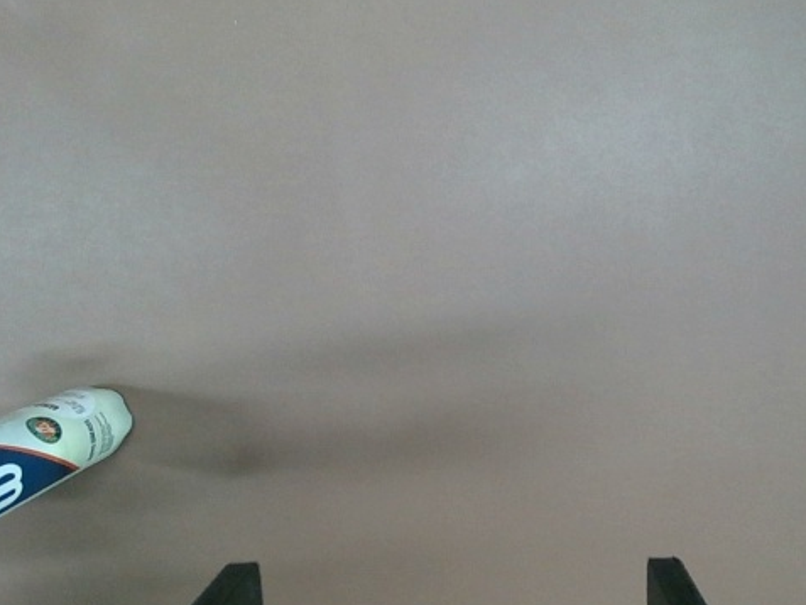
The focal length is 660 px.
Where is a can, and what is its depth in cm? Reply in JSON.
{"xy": [12, 458], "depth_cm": 50.3}
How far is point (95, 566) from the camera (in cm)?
69.4
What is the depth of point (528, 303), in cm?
63.6
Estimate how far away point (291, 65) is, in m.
0.605
